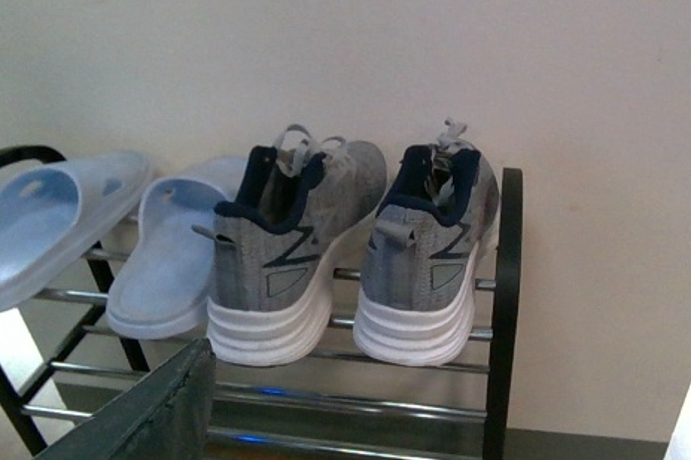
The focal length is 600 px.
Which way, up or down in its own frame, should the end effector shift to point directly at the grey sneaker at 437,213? down
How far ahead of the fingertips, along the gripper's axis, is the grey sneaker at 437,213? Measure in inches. 11.4
